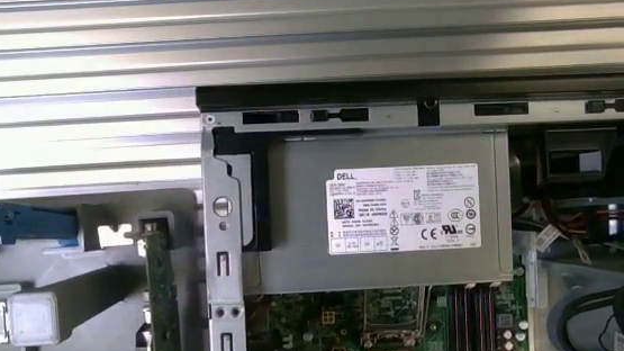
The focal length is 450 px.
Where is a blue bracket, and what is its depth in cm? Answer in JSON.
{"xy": [6, 222], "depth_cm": 24.7}
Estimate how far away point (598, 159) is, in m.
0.226
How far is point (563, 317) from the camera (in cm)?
37.7
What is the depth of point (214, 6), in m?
0.374
